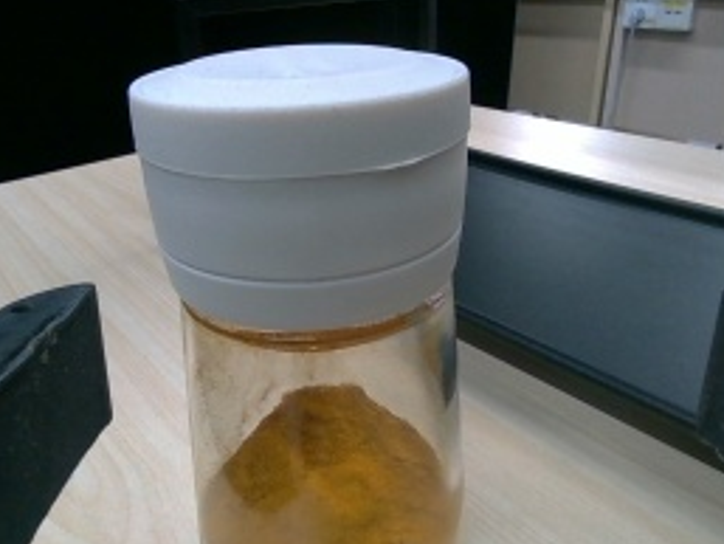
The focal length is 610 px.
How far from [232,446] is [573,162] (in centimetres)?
45.3

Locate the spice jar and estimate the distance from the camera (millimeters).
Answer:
[311, 305], 96 millimeters

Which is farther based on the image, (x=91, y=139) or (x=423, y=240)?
(x=91, y=139)

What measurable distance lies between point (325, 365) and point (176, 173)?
3.9 cm

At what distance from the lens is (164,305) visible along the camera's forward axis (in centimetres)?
31.6

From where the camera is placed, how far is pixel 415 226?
0.096 m

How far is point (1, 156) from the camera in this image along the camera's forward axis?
1.111 metres

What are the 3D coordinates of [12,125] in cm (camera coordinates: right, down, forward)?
(-64.7, -27.1, 110.3)

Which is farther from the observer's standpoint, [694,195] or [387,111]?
[694,195]

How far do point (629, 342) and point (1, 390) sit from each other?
247 mm

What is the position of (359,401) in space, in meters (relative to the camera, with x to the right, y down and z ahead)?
(-0.001, 0.023, 0.107)

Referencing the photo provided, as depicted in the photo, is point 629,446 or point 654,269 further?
point 654,269

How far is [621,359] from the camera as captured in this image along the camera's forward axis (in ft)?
0.819

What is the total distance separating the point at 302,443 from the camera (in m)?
0.109

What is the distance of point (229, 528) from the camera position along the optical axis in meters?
0.123

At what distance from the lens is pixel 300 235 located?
9.1 centimetres

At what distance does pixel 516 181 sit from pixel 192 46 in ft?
0.778

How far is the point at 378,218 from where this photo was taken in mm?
92
